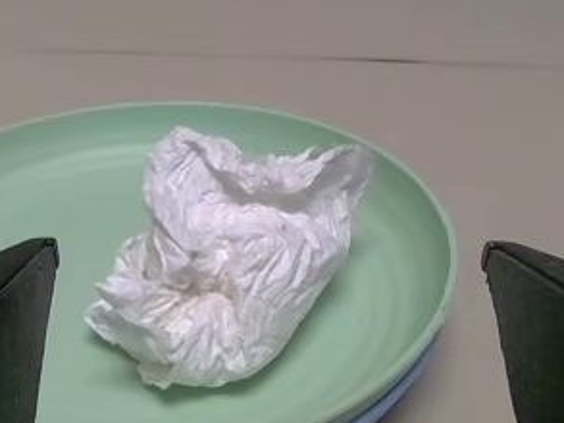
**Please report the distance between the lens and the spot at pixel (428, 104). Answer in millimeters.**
It's 402 mm away.

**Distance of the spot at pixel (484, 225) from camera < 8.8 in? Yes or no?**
no

